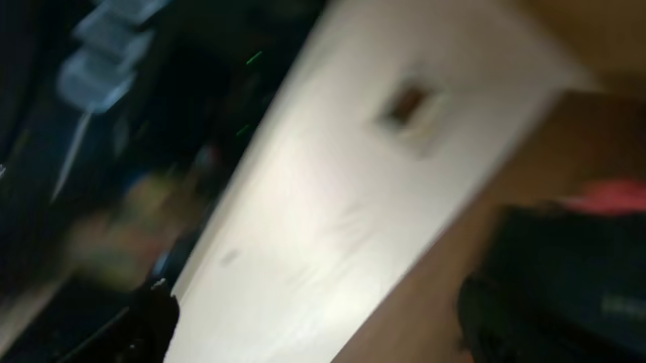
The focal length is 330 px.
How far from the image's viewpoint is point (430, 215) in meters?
0.65

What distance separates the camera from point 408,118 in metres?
0.55

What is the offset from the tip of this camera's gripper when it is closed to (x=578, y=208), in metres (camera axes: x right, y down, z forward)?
(0.332, 0.001, 0.321)

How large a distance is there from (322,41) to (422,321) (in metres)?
0.48

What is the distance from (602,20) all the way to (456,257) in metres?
0.38

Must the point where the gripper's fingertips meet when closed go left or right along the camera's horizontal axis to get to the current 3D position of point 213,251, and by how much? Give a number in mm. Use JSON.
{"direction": "left", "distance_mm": 206}

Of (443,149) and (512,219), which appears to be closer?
(512,219)

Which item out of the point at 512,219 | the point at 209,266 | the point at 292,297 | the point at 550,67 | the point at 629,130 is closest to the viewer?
the point at 629,130

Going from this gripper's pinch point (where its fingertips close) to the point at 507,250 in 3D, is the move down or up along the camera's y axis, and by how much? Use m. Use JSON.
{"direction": "down", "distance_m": 0.068}

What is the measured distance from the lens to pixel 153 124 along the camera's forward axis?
2.753ft

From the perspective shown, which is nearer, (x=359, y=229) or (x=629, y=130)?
(x=629, y=130)

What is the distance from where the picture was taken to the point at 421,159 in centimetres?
59.1

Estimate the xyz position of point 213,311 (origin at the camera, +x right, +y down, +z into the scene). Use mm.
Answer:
(-230, 283, 704)

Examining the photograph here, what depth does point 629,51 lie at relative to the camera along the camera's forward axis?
16.00 inches

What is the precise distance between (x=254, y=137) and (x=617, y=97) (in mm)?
525

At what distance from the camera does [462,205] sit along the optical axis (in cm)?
59.1

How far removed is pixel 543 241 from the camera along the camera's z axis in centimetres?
43.7

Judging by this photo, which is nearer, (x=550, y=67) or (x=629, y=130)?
(x=629, y=130)

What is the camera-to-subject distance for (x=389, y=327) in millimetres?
609

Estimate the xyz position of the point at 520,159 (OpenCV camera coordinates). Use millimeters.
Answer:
(325, -33, 528)

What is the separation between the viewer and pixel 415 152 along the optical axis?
58.3 centimetres

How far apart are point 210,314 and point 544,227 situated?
2.116ft

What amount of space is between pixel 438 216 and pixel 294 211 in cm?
27.7

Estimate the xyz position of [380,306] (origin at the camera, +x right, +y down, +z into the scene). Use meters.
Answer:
(0.121, 0.254, 0.659)

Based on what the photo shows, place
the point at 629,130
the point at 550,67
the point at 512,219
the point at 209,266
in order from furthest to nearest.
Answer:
1. the point at 209,266
2. the point at 550,67
3. the point at 512,219
4. the point at 629,130

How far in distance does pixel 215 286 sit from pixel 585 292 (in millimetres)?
608

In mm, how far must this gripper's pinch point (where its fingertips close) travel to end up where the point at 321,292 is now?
655
